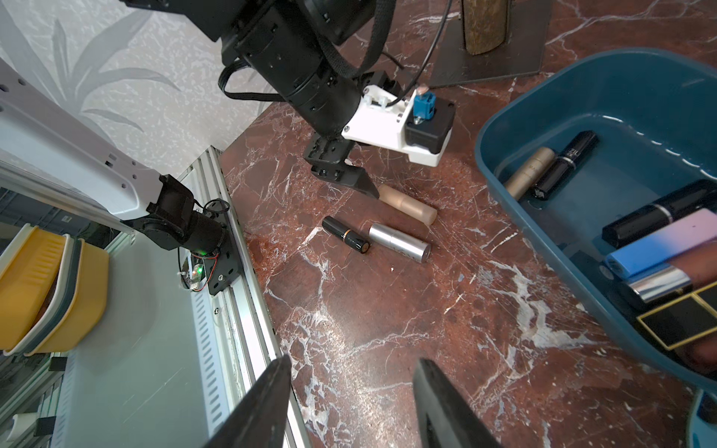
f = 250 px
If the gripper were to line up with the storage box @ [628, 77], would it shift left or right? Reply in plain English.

From the hand's current position, the storage box @ [628, 77] is to the right.

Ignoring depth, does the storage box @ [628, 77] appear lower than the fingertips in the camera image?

No.

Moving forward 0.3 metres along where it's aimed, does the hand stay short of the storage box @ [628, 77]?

No.

